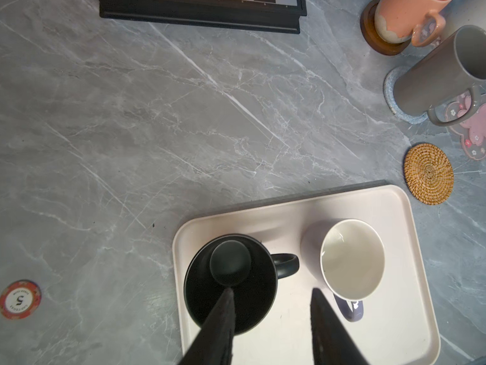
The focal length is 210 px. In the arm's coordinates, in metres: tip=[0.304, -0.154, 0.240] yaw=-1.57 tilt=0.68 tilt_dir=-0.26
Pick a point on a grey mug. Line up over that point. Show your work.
Grey mug: pixel (446, 75)
Where the gripper would land: (239, 248)
Gap right in the image: about 0.286 m
Gap up in the image: about 0.228 m
Image right, in the arm's axes = (cos(yaw), sin(yaw)) = (cos(-1.57), sin(-1.57)) = (0.001, -1.000)
Image up, in the arm's axes = (-sin(yaw), cos(yaw)) = (1.000, 0.001)
Move = gap right * image right + gap up * image up = 0.286 * (0.001, -1.000) + 0.228 * (1.000, 0.001) = (0.228, -0.286) m
Target = tip + move = (0.304, -0.154) + (0.228, -0.286) = (0.532, -0.440) m
Distance to move = sqrt(0.228^2 + (-0.286)^2) = 0.366 m
Lined up before moving (within 0.02 m)? 0.366 >= 0.02, so no
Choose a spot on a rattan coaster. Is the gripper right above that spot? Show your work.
Rattan coaster: pixel (429, 172)
Where the gripper would land: (239, 248)
Gap right in the image: about 0.345 m
Gap up in the image: about 0.118 m
Image right, in the arm's axes = (cos(yaw), sin(yaw)) = (cos(-1.57), sin(-1.57)) = (0.001, -1.000)
Image up, in the arm's axes = (-sin(yaw), cos(yaw)) = (1.000, 0.001)
Move = gap right * image right + gap up * image up = 0.345 * (0.001, -1.000) + 0.118 * (1.000, 0.001) = (0.118, -0.345) m
Target = tip + move = (0.304, -0.154) + (0.118, -0.345) = (0.422, -0.499) m
Distance to move = sqrt(0.118^2 + (-0.345)^2) = 0.365 m
Lined up (within 0.02 m)? 0.365 >= 0.02, so no
